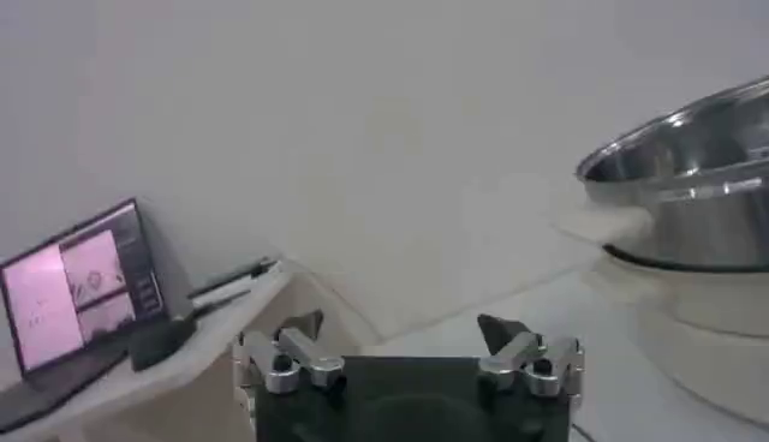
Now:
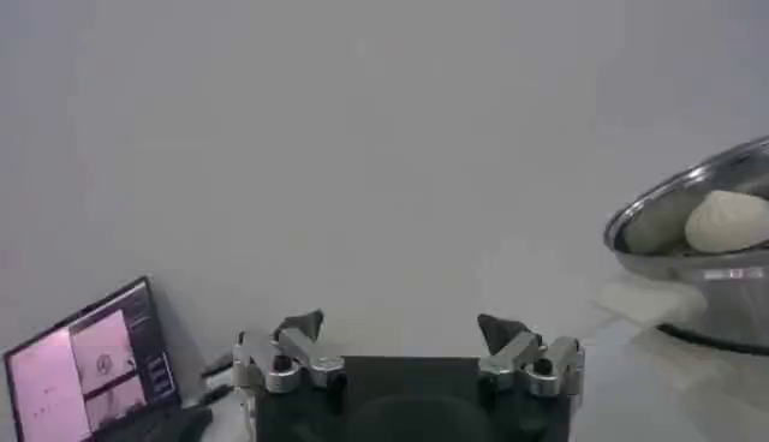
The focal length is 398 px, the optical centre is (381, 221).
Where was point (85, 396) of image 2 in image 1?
[77, 309]
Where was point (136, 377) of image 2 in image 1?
[126, 294]
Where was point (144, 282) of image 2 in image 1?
[133, 204]
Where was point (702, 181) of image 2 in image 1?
[679, 127]
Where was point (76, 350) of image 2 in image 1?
[67, 265]
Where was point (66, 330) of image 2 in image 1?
[57, 247]
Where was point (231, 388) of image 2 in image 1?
[215, 306]
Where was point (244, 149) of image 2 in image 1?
[234, 74]
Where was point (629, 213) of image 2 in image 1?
[605, 152]
